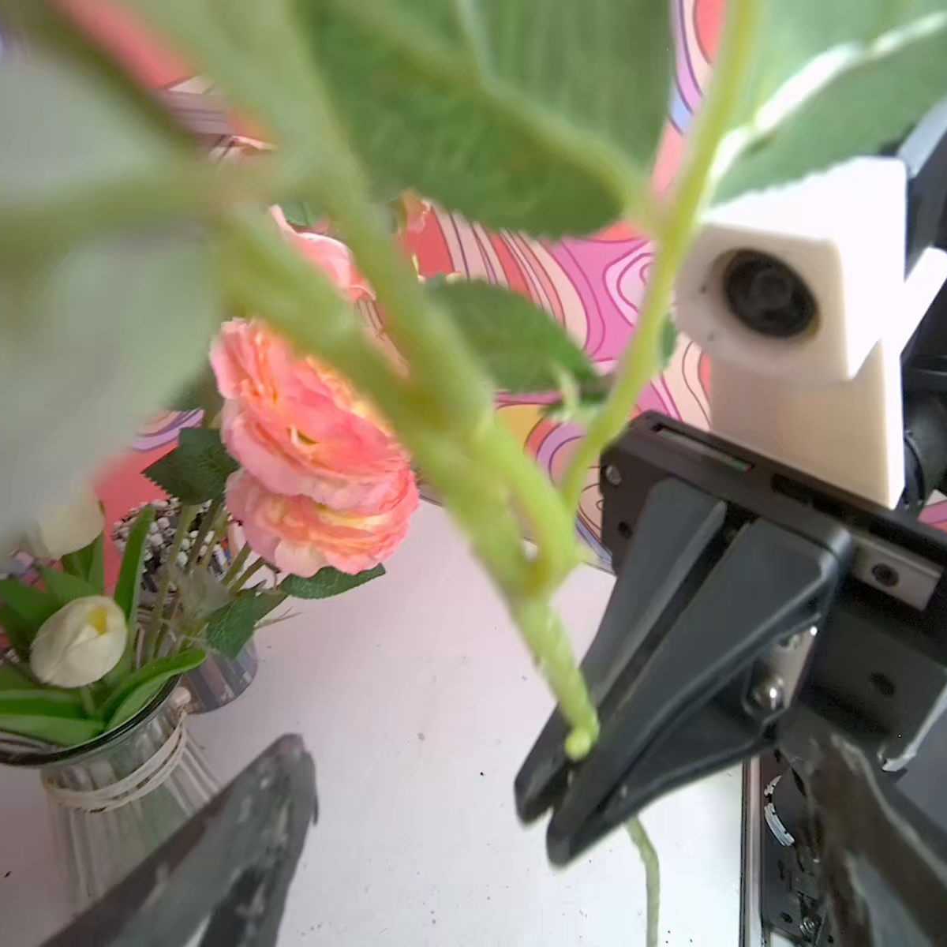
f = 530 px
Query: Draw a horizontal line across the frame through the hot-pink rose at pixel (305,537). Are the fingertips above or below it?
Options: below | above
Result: below
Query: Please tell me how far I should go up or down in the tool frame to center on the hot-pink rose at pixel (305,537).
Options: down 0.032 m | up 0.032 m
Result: down 0.032 m
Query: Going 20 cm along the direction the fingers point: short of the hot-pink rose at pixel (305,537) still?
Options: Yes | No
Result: No
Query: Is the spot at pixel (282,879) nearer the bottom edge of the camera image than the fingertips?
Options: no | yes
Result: yes
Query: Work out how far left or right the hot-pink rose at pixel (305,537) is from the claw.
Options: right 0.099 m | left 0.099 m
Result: left 0.099 m
